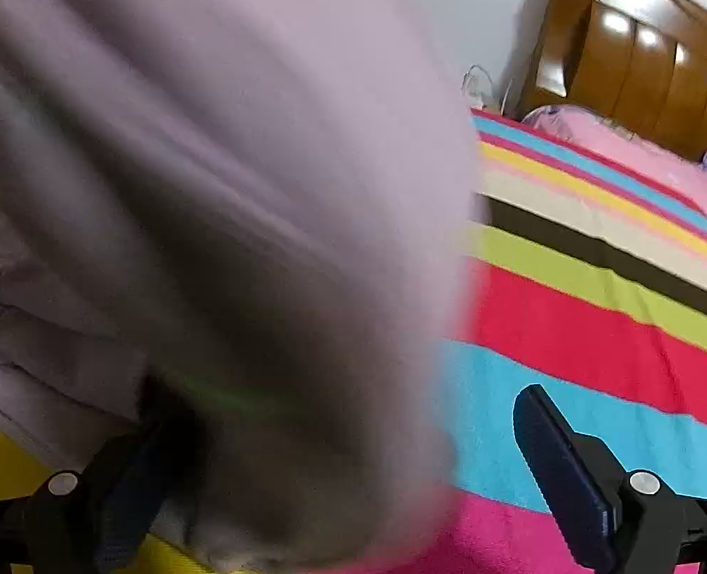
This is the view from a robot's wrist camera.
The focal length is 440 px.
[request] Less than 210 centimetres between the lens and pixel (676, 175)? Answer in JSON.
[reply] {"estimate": true}
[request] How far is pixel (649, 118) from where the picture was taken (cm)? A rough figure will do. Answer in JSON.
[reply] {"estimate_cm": 121}
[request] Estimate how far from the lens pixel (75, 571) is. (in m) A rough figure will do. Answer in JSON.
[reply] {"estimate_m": 0.05}
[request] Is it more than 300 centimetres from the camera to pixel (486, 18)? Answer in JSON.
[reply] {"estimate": false}
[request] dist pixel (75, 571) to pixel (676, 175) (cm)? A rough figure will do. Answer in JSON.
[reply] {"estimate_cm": 135}
